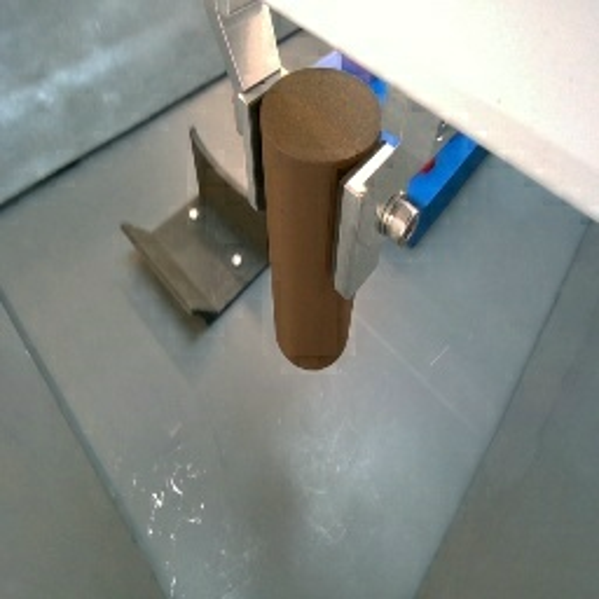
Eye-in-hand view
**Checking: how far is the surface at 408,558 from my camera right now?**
27.9 centimeters.

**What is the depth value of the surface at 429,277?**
40.7 centimeters.

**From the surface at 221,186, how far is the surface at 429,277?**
24.2 centimeters.

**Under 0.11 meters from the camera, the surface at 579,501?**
Nope.

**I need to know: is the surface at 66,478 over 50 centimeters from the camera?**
Nope.

